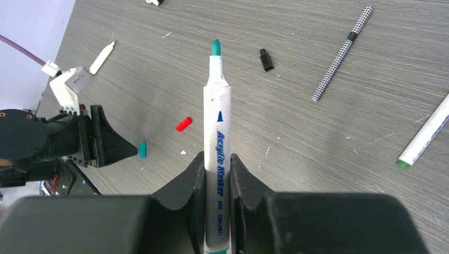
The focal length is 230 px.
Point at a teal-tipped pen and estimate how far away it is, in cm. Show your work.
Pixel: (217, 100)
Edge pixels: (204, 146), (230, 146)
Apparent size = 230 - 204 = 26 px
Real size ≈ 1.2 cm
Distance from the camera = focal length × real size / apparent size = 230 × 1.2 / 26 = 10.6 cm
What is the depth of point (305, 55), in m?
0.316
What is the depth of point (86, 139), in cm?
34.7
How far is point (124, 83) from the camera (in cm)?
51.0
